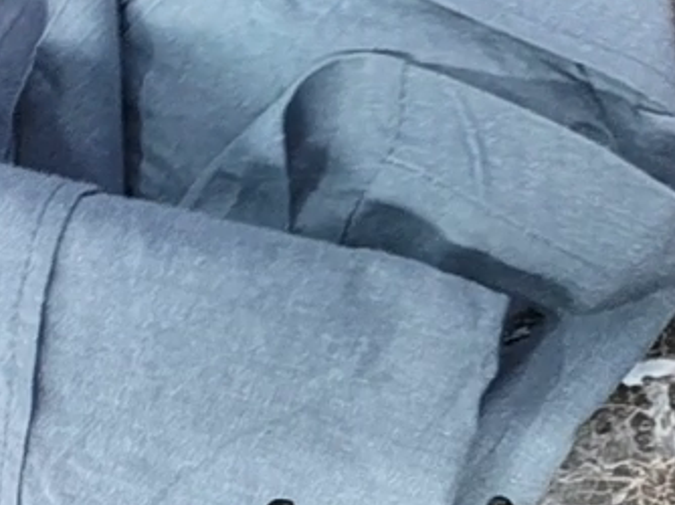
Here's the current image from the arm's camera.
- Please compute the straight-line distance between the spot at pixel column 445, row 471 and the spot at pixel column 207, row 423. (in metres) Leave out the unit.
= 0.05
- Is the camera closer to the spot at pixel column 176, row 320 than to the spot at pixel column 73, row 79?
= yes
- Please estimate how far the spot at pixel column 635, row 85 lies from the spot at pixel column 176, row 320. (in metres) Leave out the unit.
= 0.11
